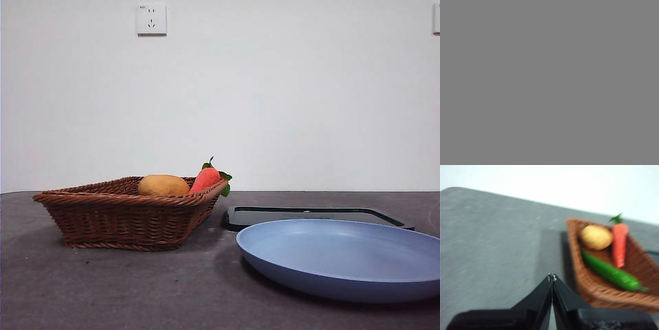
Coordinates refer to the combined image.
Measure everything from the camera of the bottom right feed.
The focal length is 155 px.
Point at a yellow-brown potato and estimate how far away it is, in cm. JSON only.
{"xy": [597, 237], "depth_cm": 39.6}
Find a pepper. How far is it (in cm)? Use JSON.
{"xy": [610, 272], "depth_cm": 31.7}
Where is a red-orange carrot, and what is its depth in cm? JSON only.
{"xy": [619, 244], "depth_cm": 41.2}
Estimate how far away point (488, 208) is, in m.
0.539
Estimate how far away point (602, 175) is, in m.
0.699
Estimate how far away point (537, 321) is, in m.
0.074
